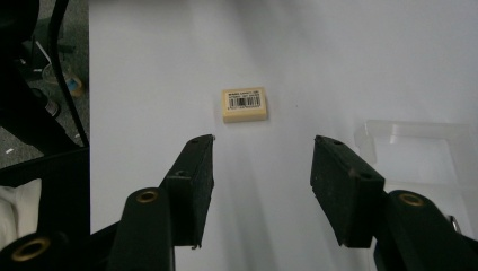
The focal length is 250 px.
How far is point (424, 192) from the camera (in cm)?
16.5
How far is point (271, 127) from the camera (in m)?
0.186
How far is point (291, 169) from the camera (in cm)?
17.3
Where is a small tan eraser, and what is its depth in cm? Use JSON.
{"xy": [245, 108], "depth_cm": 17.9}
